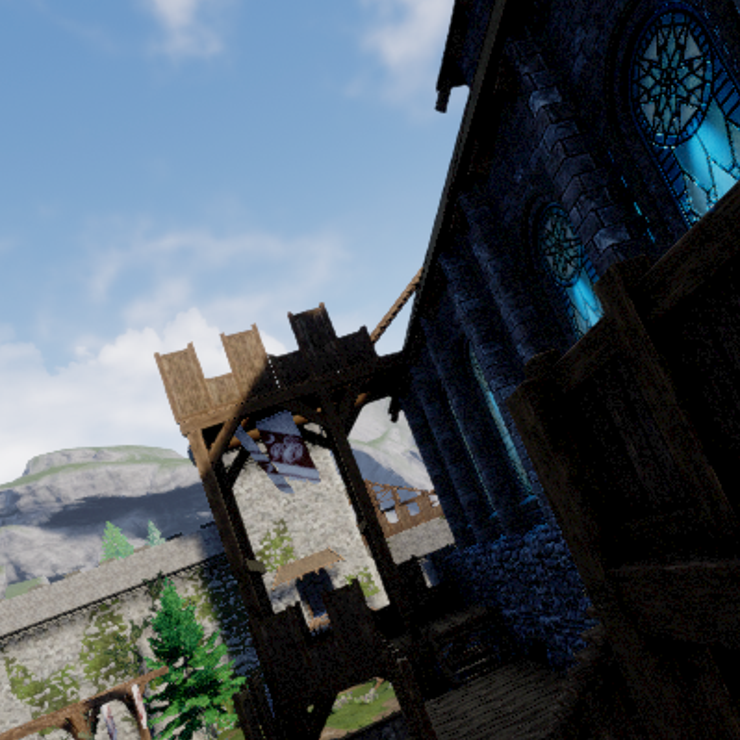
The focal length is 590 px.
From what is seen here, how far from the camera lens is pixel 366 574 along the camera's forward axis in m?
48.0

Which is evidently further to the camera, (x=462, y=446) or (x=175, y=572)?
(x=175, y=572)

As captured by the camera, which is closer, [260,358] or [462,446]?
[462,446]

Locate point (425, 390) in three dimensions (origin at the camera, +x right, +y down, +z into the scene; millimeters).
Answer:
(1726, 728, 17717)

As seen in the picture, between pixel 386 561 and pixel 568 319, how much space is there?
9736mm

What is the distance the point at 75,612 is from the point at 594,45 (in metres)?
54.6

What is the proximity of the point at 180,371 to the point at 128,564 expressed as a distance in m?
38.9

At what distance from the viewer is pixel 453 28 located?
15.5 meters

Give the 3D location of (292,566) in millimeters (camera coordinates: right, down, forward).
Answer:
(-6253, 16389, 47783)

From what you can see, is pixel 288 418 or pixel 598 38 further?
pixel 288 418

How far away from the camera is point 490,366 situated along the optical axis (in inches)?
458

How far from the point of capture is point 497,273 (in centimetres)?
1005

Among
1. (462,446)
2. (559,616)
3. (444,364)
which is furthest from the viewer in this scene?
(462,446)

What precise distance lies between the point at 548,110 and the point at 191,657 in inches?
1337

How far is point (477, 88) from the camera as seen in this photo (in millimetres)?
10549

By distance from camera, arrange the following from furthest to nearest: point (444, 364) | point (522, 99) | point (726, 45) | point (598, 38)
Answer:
point (444, 364) > point (522, 99) > point (598, 38) > point (726, 45)

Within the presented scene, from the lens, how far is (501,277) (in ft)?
32.9

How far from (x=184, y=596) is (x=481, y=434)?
43.6 metres

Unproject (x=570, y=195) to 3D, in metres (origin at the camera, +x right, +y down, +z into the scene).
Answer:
(2.45, -2.05, 7.28)

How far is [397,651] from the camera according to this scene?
8.05 metres

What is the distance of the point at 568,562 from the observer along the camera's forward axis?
404 inches

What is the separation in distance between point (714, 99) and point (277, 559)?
4763 centimetres

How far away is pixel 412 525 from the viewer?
51.3m
